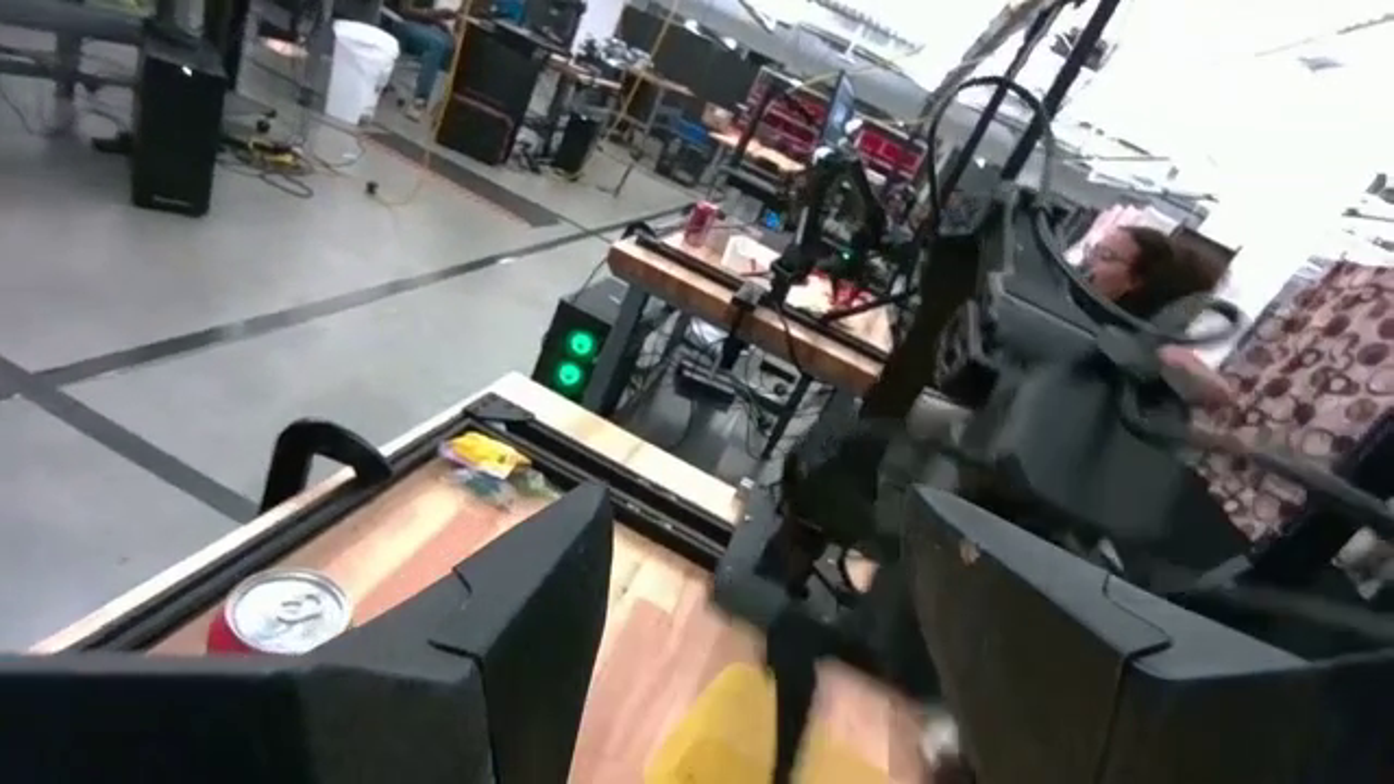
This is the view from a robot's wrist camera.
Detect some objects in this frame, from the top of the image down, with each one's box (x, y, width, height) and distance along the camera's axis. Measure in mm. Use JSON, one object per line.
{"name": "white bucket", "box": [325, 20, 74, 104], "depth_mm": 4575}
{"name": "black computer tower", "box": [131, 37, 96, 179], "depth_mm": 2691}
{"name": "black computer tower", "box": [551, 113, 48, 63], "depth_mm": 5599}
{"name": "red soda can", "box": [682, 200, 37, 46], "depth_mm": 2088}
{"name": "patterned curtain", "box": [1200, 261, 194, 277], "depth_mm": 2878}
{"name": "black computer tower", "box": [531, 279, 136, 137], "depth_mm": 2303}
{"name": "yellow plastic object", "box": [449, 431, 80, 48], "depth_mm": 700}
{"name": "red soda can", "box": [207, 568, 146, 88], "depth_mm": 349}

